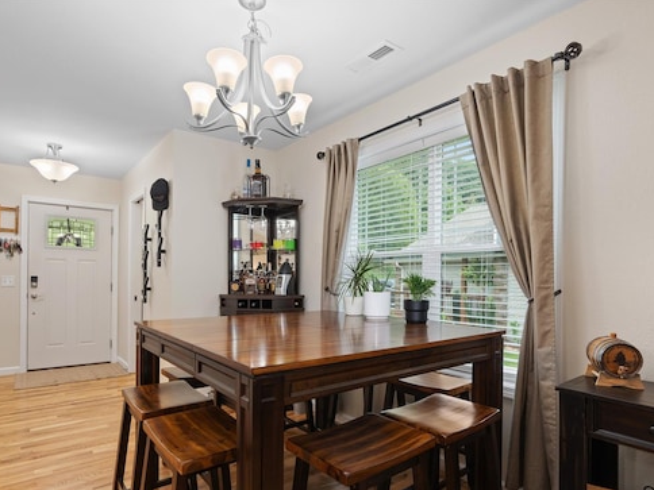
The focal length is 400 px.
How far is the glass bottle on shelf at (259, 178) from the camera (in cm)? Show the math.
Opposite edges: (257, 158), (257, 197)
True size ≈ 37.3 cm
Apparent size = 197 − 158 = 39 px
Depth = focal length × true size / apparent size = 400 × 37.3 / 39 = 382.6 cm
